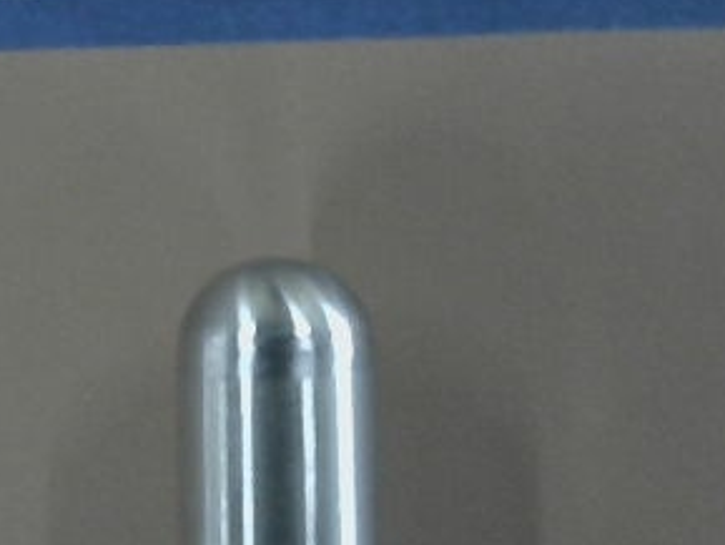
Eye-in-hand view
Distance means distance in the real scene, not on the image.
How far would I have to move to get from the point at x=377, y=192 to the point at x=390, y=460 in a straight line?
about 4.0 cm
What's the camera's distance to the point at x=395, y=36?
about 17.3 cm
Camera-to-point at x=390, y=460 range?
about 17.9 cm
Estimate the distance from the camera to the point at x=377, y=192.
about 17.5 cm
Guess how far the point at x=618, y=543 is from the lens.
about 18.4 cm
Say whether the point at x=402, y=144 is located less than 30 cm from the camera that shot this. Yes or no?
yes
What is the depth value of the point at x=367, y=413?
about 17.4 cm
